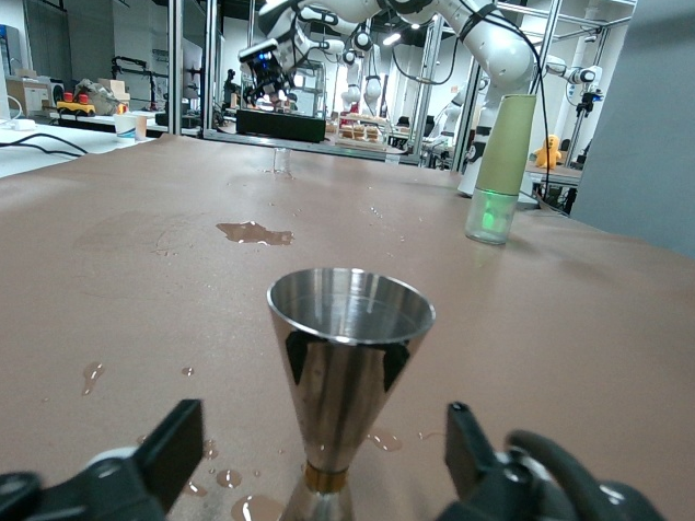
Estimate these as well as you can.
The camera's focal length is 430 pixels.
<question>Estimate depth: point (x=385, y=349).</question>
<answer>4.4 inches.</answer>
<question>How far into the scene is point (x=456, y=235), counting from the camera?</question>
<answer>28.6 inches.</answer>
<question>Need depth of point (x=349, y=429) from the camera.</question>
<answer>5.0 inches.</answer>
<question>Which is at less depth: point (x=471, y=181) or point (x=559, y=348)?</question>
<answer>Point (x=559, y=348).</answer>
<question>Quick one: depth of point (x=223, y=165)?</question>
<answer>44.5 inches.</answer>
